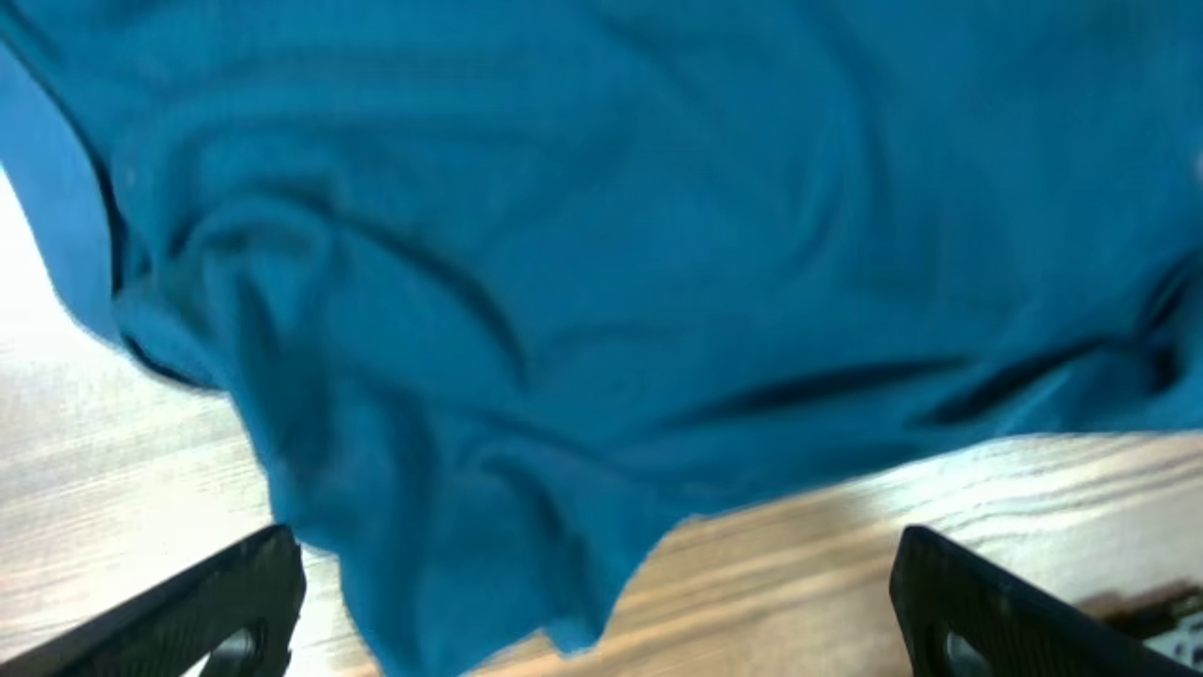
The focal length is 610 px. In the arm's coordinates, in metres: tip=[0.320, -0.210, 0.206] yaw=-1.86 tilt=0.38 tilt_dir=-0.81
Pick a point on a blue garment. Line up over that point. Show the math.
Blue garment: at (608, 266)
Going straight down, the gripper lands at: (517, 352)
Offset right in the picture ≈ 0.046 m
Offset up in the picture ≈ 0.043 m
Picture right, in the arm's axes = (cos(yaw), sin(yaw)) = (cos(-1.86), sin(-1.86)) = (-0.285, -0.958)
Picture up, in the arm's axes = (-sin(yaw), cos(yaw)) = (0.958, -0.285)
Move = offset right * picture right + offset up * picture up = 0.046 * (-0.285, -0.958) + 0.043 * (0.958, -0.285) = (0.028, -0.056) m
Target = tip + move = (0.320, -0.210) + (0.028, -0.056) = (0.348, -0.266) m
Length of the move = sqrt(0.028^2 + (-0.056)^2) = 0.063 m
Lined up to begin with (within 0.02 m)? 0.063 >= 0.02, so no
